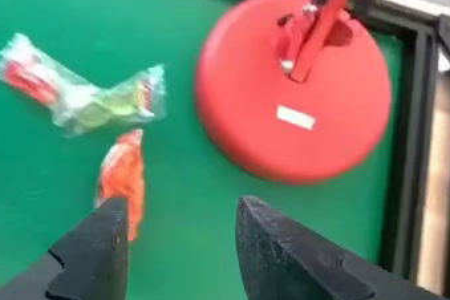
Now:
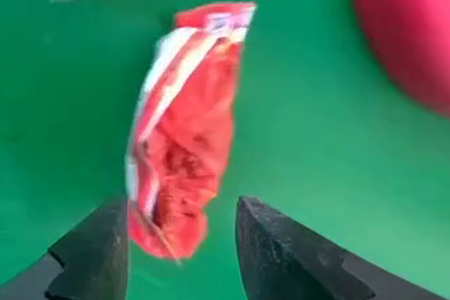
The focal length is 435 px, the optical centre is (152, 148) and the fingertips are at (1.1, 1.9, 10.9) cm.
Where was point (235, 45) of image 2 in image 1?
[137, 146]
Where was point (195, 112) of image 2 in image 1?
[123, 174]
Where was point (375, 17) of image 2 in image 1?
[214, 130]
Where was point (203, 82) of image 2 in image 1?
[125, 161]
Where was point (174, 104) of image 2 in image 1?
[113, 170]
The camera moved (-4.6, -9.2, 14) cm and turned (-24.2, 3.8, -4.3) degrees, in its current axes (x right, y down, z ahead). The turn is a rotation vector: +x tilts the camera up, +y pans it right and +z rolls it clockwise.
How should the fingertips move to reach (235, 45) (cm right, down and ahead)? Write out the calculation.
Match in image 1: (137, 146)
Lens distortion: small
Without the rotation = (137, 146) rotated by (24.2, -3.8, 4.3) degrees = (112, -53)
Disparity in x = 112 − 235 = -123 px
Pixels from centre = 112 − 152 = -40 px
Depth = (focal length × move right − pixels from centre × move ahead) ÷ disparity = (435 × (-4.6) − (-40) × 14) ÷ (-123) = (-2001 − (-560)) ÷ (-123) = -1441 ÷ (-123) = 11.7 cm
Right of the camera = (x − centre x) × depth ÷ focal length = (235 − 152) × 11.7 ÷ 435 = 2.2 cm
Down from the camera = (y − centre y) × depth ÷ focal length = (45 − 148) × 11.7 ÷ 435 = -2.8 cm
Offset = (right, down, depth) − fingertips = (2.2, -2.8, 11.7) − (1.1, 1.9, 10.9) = (1.1, -4.7, 0.8) cm
Would closing now pinch that exact spot? no
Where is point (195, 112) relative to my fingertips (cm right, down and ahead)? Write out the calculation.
Match in image 1: (123, 174)
Lens distortion: small
Without the rotation = (123, 174) rotated by (24.2, -3.8, 4.3) degrees = (96, -21)
Disparity in y = -21 − 112 = -133 px
Pixels from centre = -21 − 148 = -169 px
Depth = (focal length × move down − pixels from centre × move ahead) ÷ disparity = (435 × (-9.2) − (-169) × 14) ÷ (-133) = (-4002 − (-2366)) ÷ (-133) = -1636 ÷ (-133) = 12.3 cm
Right of the camera = (x − centre x) × depth ÷ focal length = (195 − 152) × 12.3 ÷ 435 = 1.2 cm
Down from the camera = (y − centre y) × depth ÷ focal length = (112 − 148) × 12.3 ÷ 435 = -1.0 cm
Offset = (right, down, depth) − fingertips = (1.2, -1.0, 12.3) − (1.1, 1.9, 10.9) = (0.1, -2.9, 1.4) cm
Would closing now pinch that exact spot? no
